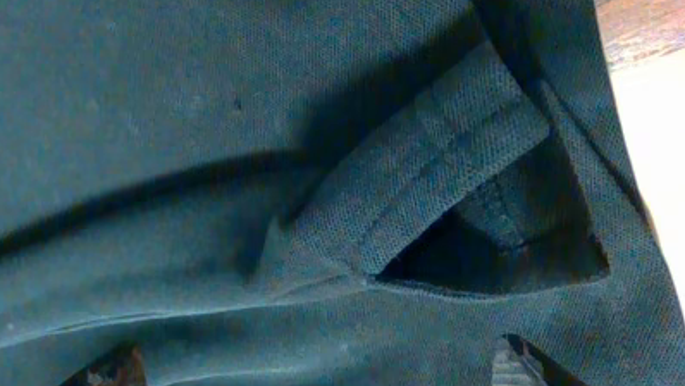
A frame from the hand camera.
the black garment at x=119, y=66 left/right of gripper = Left.
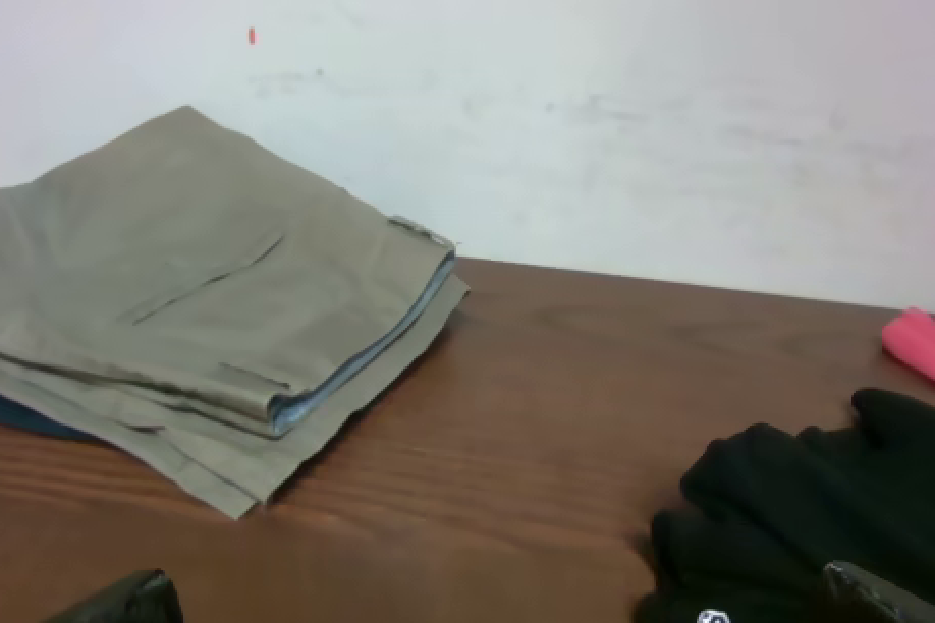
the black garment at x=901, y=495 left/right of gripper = Right.
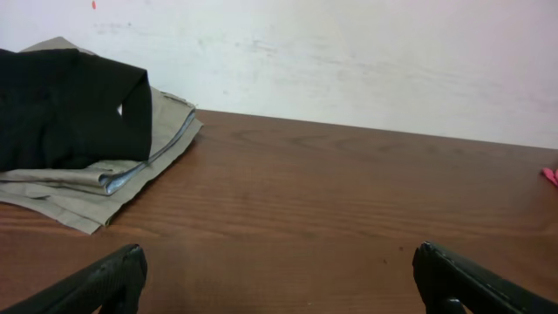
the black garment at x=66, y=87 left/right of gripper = Left.
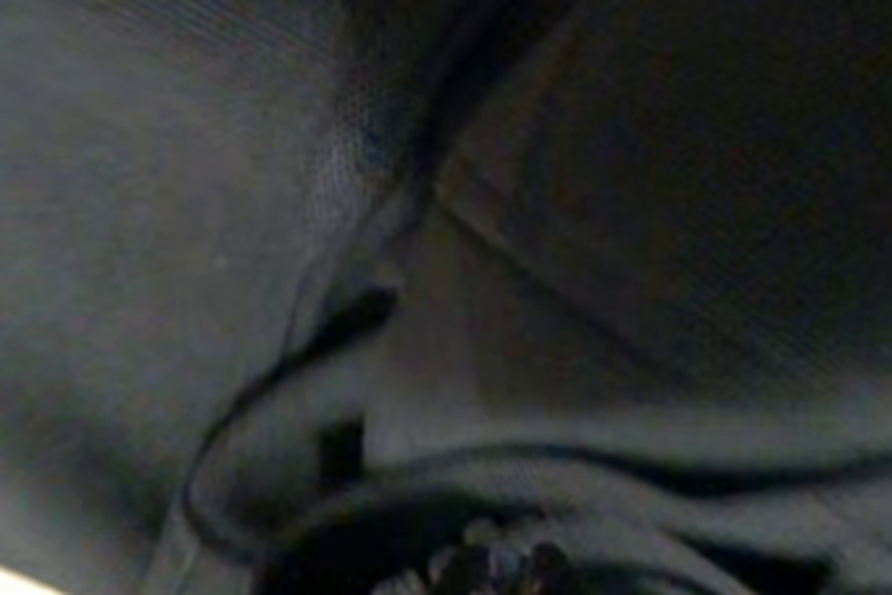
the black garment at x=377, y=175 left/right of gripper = Left.
